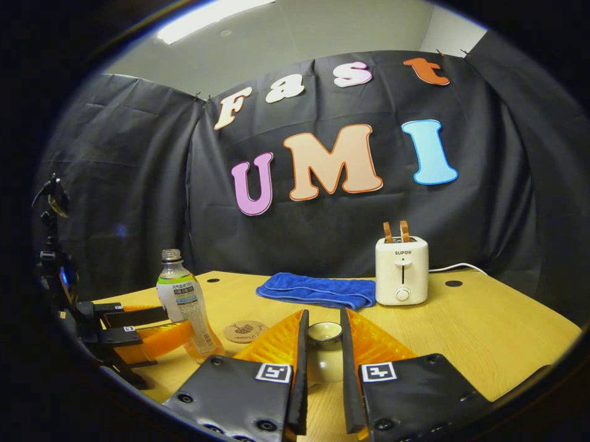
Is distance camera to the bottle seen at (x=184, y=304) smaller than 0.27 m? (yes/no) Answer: Yes
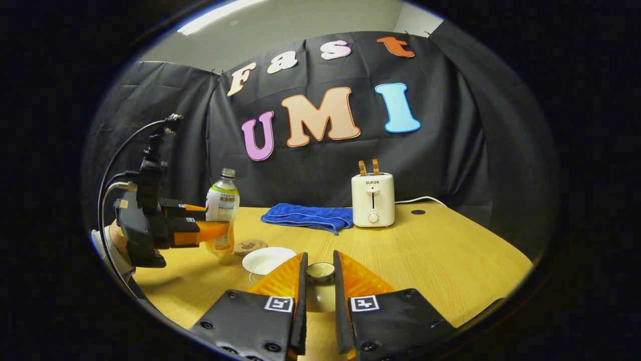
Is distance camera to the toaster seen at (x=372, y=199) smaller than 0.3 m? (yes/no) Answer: No
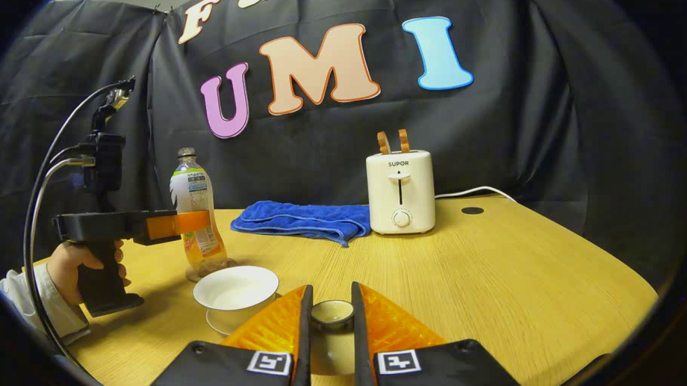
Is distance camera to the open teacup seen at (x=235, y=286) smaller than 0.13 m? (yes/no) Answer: No
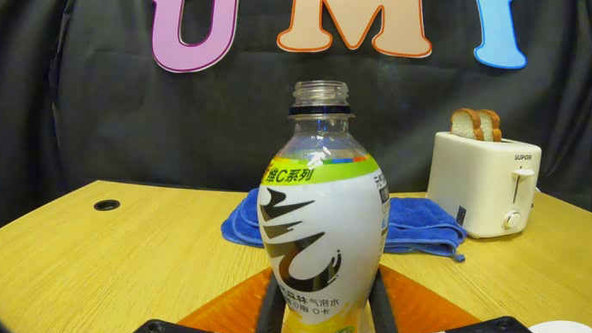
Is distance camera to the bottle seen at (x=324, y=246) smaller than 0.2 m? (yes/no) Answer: Yes
